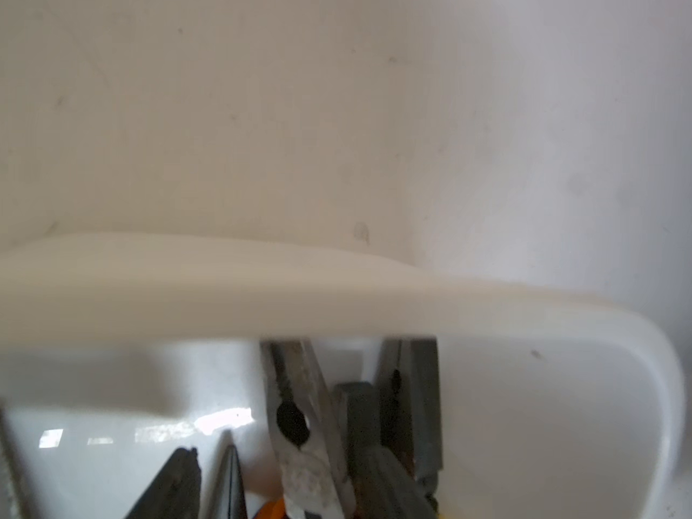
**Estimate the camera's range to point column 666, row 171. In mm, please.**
It's roughly 182 mm from the lens.

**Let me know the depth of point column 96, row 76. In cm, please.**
Point column 96, row 76 sits about 7.0 cm away.

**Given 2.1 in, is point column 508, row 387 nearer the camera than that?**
no

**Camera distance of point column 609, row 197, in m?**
0.168 m or so.

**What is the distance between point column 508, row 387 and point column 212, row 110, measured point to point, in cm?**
approx 10.5 cm

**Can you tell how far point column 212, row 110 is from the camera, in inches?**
Approximately 3.3 in.

